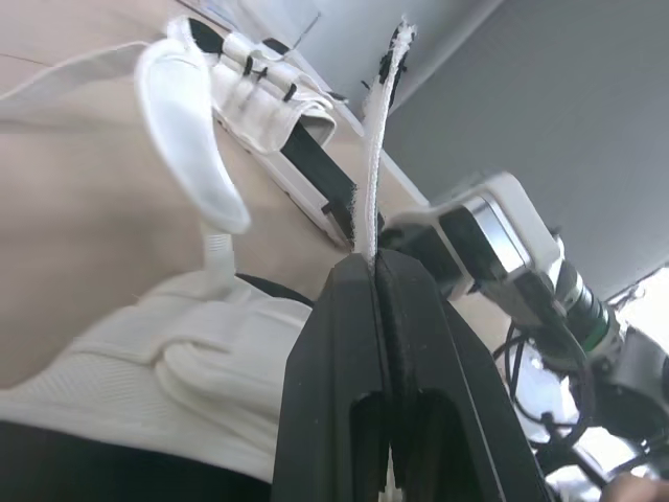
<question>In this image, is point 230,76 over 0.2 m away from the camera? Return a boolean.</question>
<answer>True</answer>
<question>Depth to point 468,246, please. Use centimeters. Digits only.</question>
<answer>19.8</answer>
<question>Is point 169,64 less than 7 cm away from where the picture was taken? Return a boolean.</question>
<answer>False</answer>
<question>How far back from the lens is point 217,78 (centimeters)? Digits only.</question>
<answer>33.0</answer>
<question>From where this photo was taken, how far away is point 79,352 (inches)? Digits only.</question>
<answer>4.3</answer>
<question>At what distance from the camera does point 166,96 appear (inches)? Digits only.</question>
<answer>5.6</answer>
